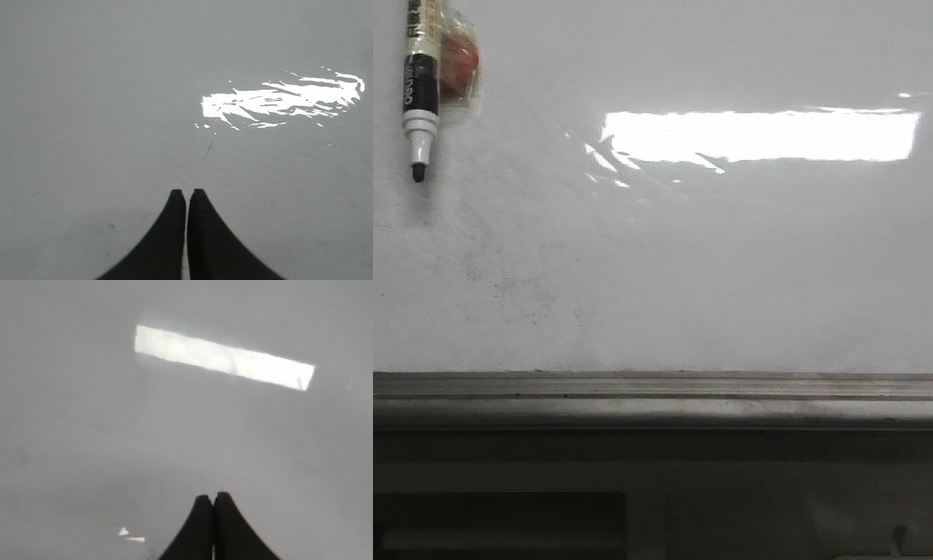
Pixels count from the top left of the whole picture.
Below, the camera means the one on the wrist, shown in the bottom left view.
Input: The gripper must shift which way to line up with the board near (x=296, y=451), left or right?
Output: right
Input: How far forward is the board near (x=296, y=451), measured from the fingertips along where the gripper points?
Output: ~84 millimeters
